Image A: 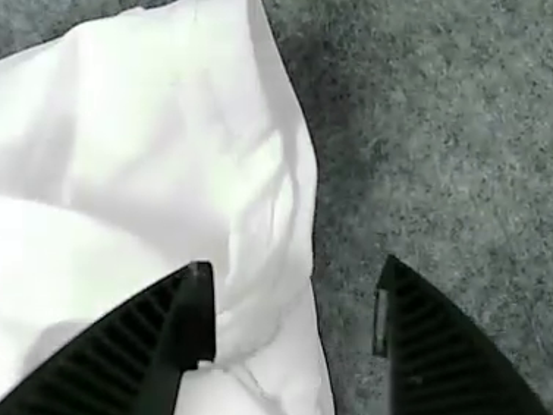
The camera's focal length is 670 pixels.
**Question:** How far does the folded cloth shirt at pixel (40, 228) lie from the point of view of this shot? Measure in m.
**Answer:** 0.17

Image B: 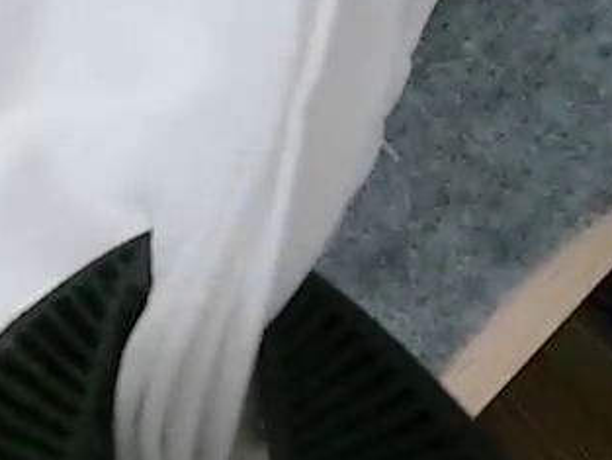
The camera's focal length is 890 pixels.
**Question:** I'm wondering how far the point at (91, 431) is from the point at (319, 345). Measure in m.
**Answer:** 0.03

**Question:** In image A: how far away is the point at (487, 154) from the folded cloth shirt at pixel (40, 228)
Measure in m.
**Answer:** 0.13

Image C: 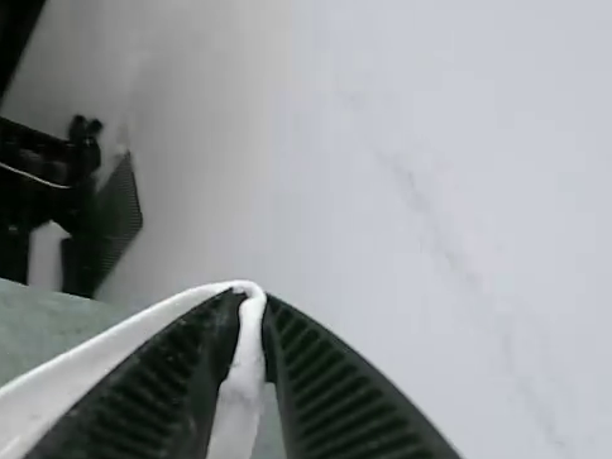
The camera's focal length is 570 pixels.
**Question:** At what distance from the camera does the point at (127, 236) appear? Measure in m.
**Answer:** 1.27

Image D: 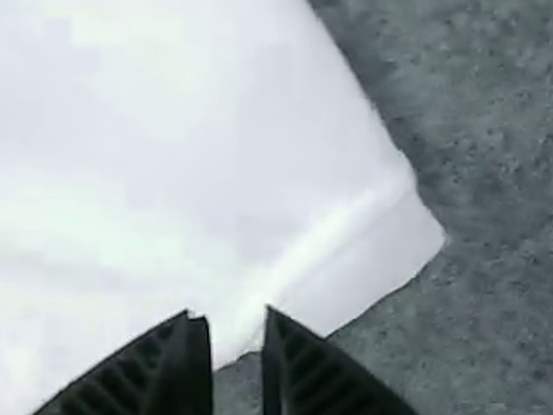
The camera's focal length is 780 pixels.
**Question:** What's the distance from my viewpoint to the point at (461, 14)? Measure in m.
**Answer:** 0.19

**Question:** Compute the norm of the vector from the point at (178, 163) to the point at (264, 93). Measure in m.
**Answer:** 0.03

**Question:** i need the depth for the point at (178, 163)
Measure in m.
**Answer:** 0.19

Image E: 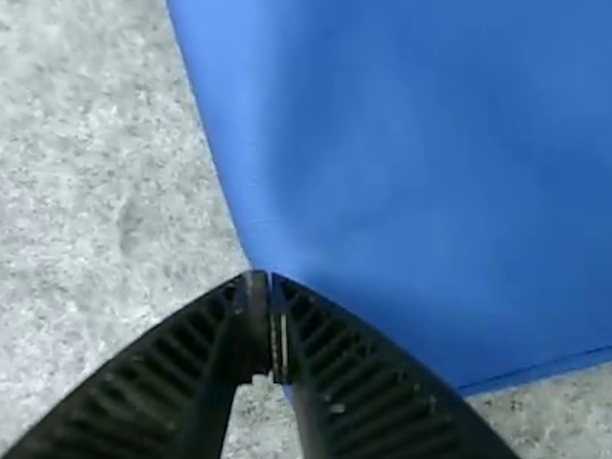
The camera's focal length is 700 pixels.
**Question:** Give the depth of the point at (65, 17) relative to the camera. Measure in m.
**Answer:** 0.15

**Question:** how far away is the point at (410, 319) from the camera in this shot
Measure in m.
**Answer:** 0.16

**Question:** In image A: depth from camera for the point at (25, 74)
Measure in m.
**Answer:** 0.17

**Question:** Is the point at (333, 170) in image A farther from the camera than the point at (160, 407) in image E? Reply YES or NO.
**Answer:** YES.

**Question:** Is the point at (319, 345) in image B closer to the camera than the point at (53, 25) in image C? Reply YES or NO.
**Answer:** YES.

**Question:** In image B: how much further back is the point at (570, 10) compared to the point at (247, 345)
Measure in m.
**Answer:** 0.04

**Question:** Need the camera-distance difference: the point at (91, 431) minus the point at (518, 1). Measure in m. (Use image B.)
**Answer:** -0.05

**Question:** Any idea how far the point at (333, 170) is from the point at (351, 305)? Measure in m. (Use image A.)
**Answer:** 0.04

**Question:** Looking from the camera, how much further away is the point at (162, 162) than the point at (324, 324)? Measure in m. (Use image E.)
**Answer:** 0.05

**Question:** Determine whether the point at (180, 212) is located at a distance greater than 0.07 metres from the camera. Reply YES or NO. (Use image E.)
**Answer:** YES.

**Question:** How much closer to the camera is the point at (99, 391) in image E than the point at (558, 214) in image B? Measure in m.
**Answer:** 0.06

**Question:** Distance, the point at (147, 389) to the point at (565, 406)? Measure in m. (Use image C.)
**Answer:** 0.44

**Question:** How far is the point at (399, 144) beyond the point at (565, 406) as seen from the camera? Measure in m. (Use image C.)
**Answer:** 0.21

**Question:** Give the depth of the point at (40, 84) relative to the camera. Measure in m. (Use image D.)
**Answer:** 0.18

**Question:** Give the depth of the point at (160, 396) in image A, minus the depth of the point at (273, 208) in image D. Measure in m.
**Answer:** -0.09

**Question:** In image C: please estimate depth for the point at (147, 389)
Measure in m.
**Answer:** 0.10

